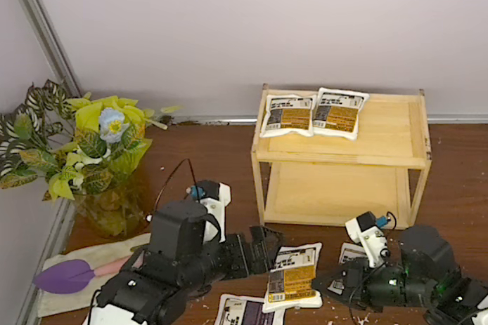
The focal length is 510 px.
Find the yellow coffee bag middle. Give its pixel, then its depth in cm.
(337, 111), 93.0 cm
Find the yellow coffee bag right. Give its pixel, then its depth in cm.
(286, 114), 93.6 cm
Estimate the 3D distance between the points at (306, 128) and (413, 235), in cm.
30.9
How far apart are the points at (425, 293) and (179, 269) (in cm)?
33.5
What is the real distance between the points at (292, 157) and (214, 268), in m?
0.277
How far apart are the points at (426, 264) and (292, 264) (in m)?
0.258
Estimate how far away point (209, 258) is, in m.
0.690
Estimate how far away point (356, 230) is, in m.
0.799
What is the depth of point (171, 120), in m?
1.288
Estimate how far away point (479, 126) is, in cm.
122.2
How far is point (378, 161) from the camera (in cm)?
88.3
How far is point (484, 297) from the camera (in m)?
0.638
